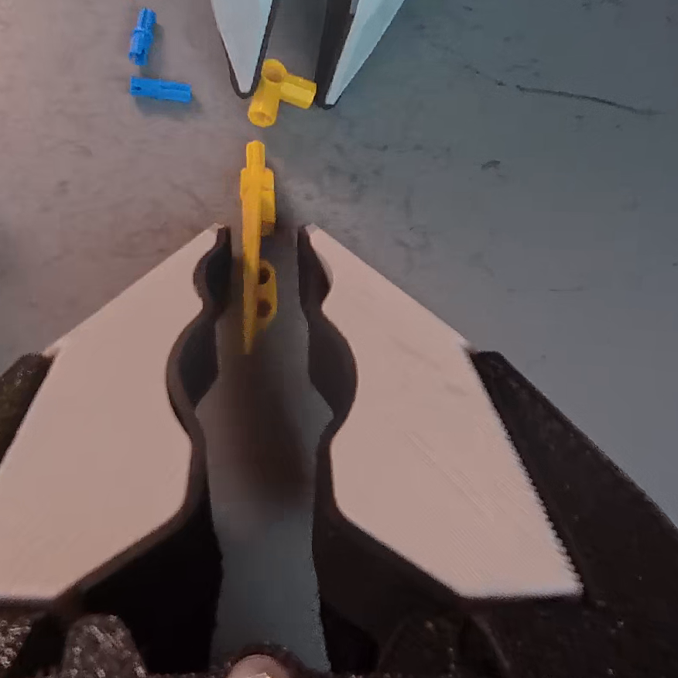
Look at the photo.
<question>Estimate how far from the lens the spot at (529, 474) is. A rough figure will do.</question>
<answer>In camera coordinates, the spot at (529, 474) has a depth of 0.08 m.</answer>
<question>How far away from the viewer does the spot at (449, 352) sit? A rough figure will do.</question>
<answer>Seen from the camera, the spot at (449, 352) lies at a depth of 0.10 m.</answer>
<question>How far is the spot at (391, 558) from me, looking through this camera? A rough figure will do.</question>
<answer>From where the picture was taken, the spot at (391, 558) is about 0.07 m away.</answer>
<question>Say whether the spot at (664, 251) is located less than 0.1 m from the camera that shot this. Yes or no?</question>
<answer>no</answer>
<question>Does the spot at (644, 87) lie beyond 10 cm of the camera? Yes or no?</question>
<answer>yes</answer>
